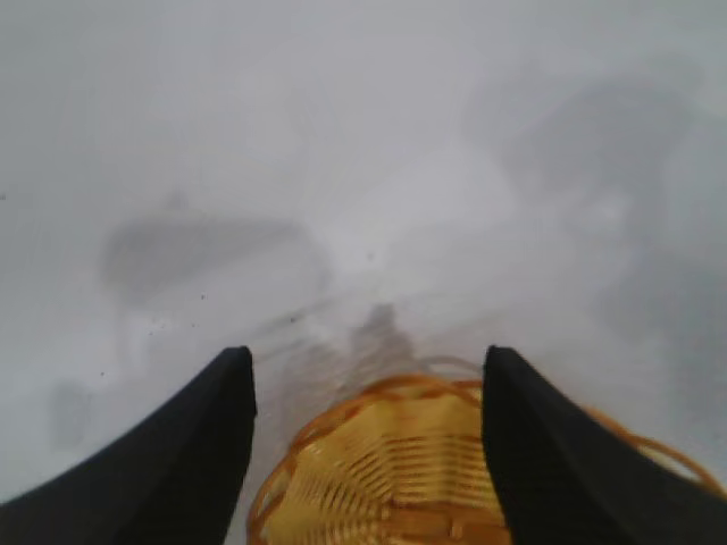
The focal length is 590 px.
[request] Report the depth value at the basket at <392, 471>.
[reply] approx. 0.203 m
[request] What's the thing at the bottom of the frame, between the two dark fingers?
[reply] It's a yellowish-brown woven basket with a rounded rim.
[request] Depth of the surface at <140, 487> from the viewer?
[reply] approx. 0.072 m
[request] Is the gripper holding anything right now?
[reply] No, the fingers are open and don't appear to be gripping anything.
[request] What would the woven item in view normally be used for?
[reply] It's normally used for holding or carrying small things like fruit, bread or household items.
[request] How far into the scene is the surface at <573, 166>, counting from the camera?
[reply] approx. 0.259 m
[request] Work out how far the surface at <358, 260> is from the camera's viewpoint.
[reply] approx. 0.246 m
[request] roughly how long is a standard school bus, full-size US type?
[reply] About 11 to 14 metres
